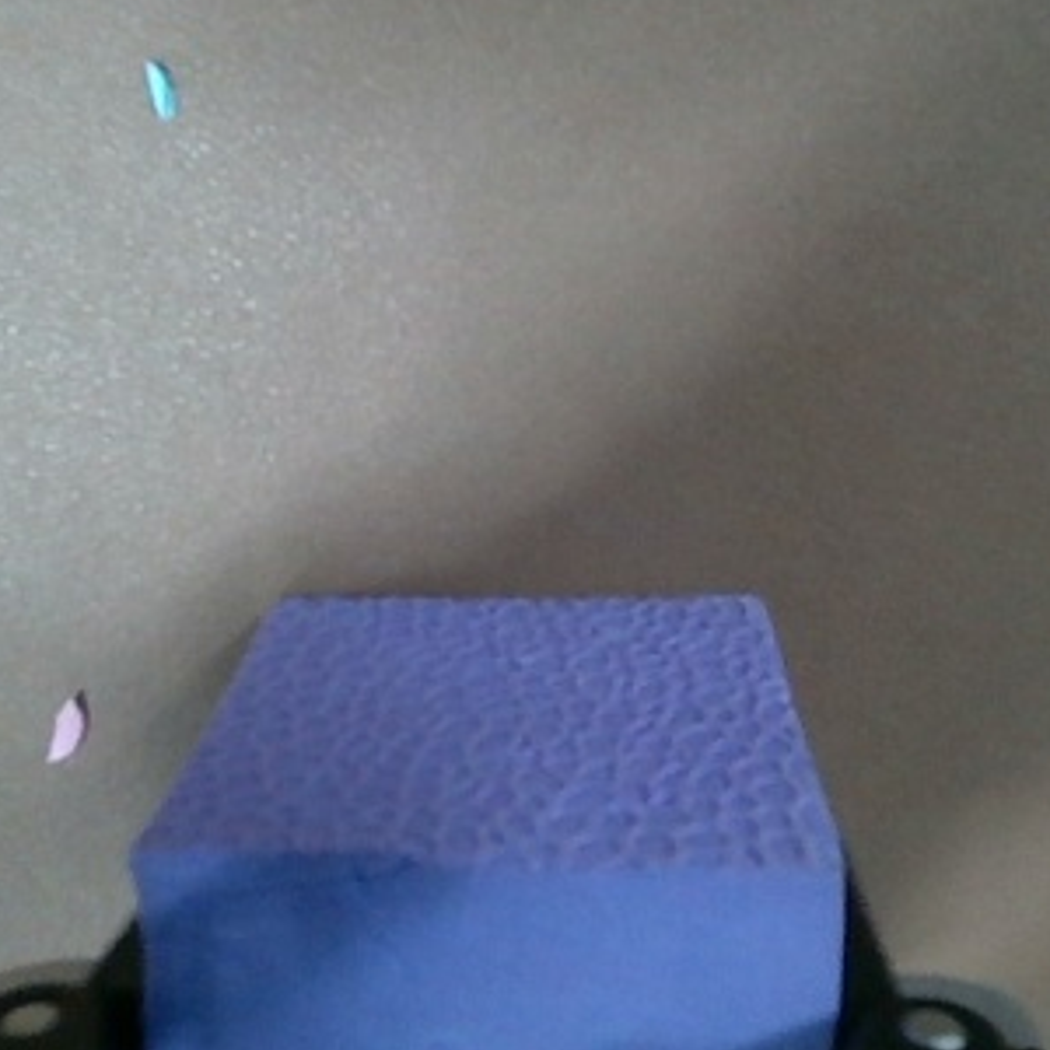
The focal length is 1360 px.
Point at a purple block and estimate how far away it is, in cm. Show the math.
Location: (488, 869)
Endpoints: (145, 922), (841, 922)
Size in pixels = 841 − 145 = 696 px
Physical size ≈ 5.8 cm
Distance from the camera = focal length × physical size / size in pixels = 1360 × 5.8 / 696 = 11.3 cm
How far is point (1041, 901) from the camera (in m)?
0.178
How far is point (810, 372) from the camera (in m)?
0.161
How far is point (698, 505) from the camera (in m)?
0.164
